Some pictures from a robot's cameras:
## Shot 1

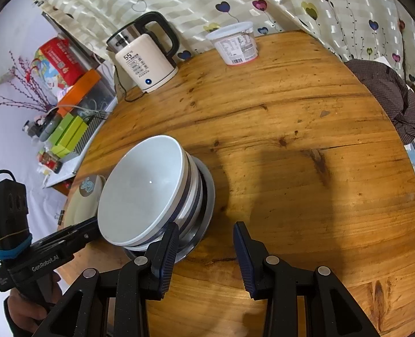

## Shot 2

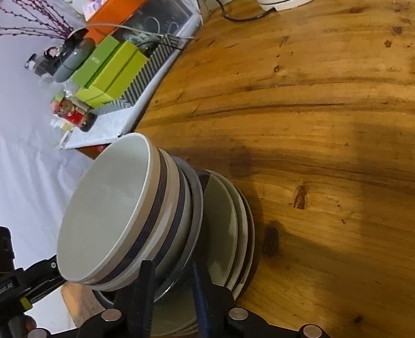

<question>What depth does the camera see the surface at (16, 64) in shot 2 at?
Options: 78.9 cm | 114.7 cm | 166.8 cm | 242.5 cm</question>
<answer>78.9 cm</answer>
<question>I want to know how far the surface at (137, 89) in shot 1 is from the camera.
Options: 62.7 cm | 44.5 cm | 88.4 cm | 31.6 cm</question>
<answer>62.7 cm</answer>
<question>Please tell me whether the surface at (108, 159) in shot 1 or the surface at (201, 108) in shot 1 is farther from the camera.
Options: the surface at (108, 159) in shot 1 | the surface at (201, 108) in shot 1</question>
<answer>the surface at (108, 159) in shot 1</answer>
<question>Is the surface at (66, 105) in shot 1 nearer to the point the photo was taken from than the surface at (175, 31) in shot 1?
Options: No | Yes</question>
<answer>No</answer>
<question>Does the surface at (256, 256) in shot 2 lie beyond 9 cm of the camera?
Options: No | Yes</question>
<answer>Yes</answer>
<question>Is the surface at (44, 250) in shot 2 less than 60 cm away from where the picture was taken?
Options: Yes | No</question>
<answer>No</answer>
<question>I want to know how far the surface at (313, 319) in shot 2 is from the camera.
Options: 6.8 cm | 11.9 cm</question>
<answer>11.9 cm</answer>
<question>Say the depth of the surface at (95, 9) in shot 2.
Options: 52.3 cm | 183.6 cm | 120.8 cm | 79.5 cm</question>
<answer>52.3 cm</answer>
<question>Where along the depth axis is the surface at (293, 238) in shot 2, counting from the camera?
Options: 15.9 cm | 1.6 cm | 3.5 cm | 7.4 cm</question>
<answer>15.9 cm</answer>
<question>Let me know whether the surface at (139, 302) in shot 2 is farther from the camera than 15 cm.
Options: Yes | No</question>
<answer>No</answer>
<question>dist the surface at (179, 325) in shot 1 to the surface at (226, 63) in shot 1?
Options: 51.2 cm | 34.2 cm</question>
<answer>51.2 cm</answer>
